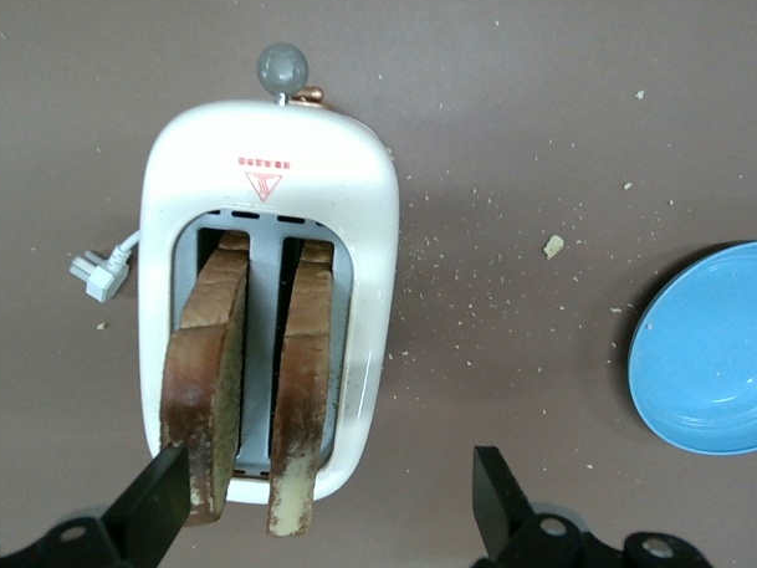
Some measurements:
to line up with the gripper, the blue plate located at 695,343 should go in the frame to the left.
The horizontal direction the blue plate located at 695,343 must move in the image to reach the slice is left.
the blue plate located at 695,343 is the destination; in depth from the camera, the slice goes farther
